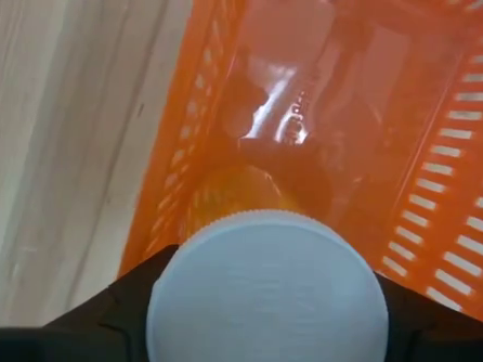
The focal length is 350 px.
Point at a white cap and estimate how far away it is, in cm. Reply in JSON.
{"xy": [269, 313], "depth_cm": 6.3}
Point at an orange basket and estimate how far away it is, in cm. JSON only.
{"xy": [379, 99], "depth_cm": 13.8}
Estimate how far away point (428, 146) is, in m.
0.14
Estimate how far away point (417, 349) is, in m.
0.06
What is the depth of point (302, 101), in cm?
13.6
